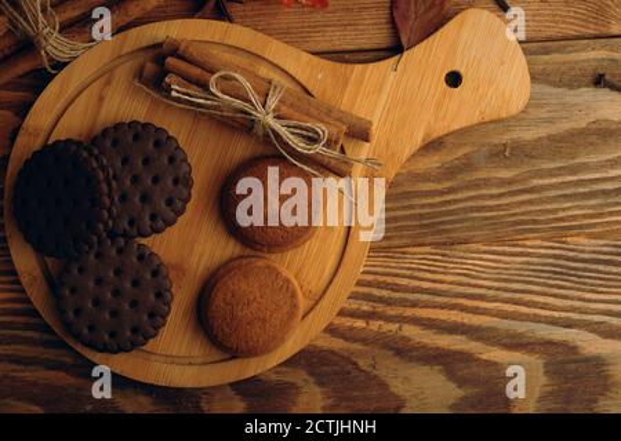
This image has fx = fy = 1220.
Looking at this photo, what's the depth of the bundle of cinnamon sticks @ x=289, y=105?
About 601 millimetres
Between the bundle of cinnamon sticks @ x=289, y=105 and the cinnamon stick @ x=244, y=124, how far is it?
About 24 millimetres
Find the distance between the round golden cookie @ x=250, y=306 and the twine bow @ x=264, y=117.
About 94 millimetres
what is distance of the cinnamon stick @ x=244, y=124 to the camera
About 604 millimetres
Is point x=472, y=223 at less than 430 millimetres from the camera? True or false?
False
Depth to the round golden cookie @ x=250, y=306, please.
About 605 millimetres
